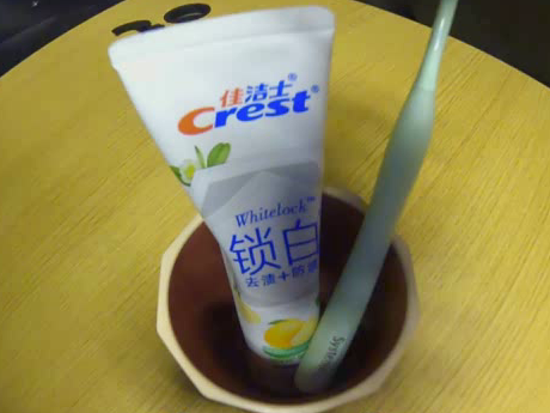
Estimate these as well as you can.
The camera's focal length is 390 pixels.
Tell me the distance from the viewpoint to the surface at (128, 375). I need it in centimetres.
20.0 centimetres.
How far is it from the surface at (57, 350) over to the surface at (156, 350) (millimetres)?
74 millimetres.
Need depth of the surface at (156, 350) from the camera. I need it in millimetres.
209 millimetres.
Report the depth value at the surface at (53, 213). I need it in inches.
10.7 inches.
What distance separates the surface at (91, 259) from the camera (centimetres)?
24.6 centimetres.
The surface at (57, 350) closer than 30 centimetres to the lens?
Yes.
